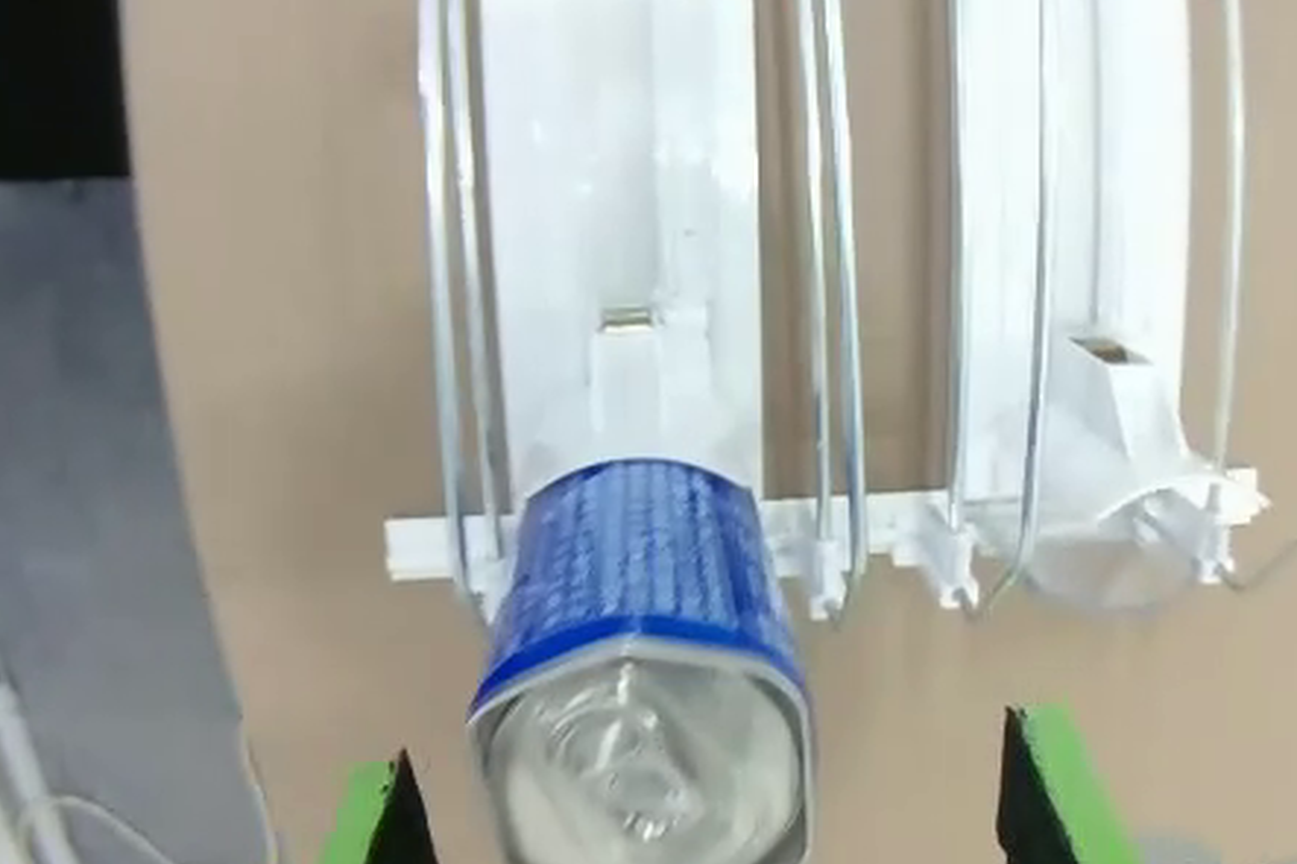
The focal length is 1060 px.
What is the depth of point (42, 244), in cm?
110.2
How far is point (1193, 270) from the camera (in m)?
0.27
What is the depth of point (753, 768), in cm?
14.4
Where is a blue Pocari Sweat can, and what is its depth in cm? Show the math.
Location: (639, 689)
Opposite edges: (473, 735), (799, 660)
Size in the image = √((799 - 473)² + (735 - 660)²) = 335 px
Actual size ≈ 4.6 cm
Distance = focal length × actual size / size in the image = 1060 × 4.6 / 335 = 14.6 cm
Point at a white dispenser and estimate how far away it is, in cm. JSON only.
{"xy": [607, 150], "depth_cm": 24.7}
